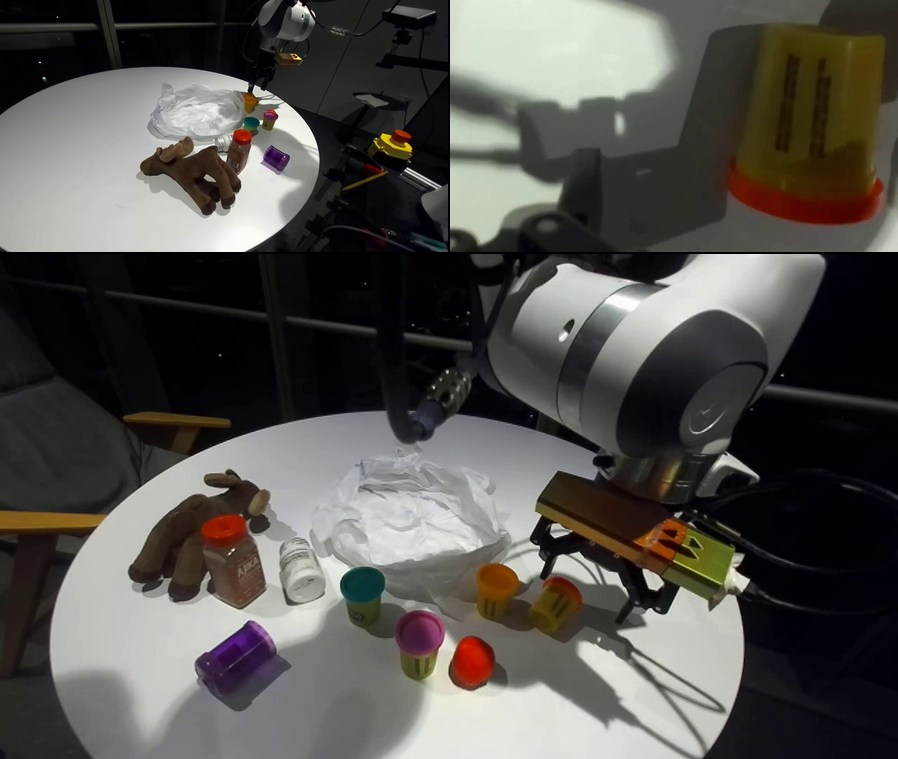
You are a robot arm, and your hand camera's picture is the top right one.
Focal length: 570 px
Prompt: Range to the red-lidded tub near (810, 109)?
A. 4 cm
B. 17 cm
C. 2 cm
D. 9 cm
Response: B

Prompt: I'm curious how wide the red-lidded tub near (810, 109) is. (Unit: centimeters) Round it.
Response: 4 cm.

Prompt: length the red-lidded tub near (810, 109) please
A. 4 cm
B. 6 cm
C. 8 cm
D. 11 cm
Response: B

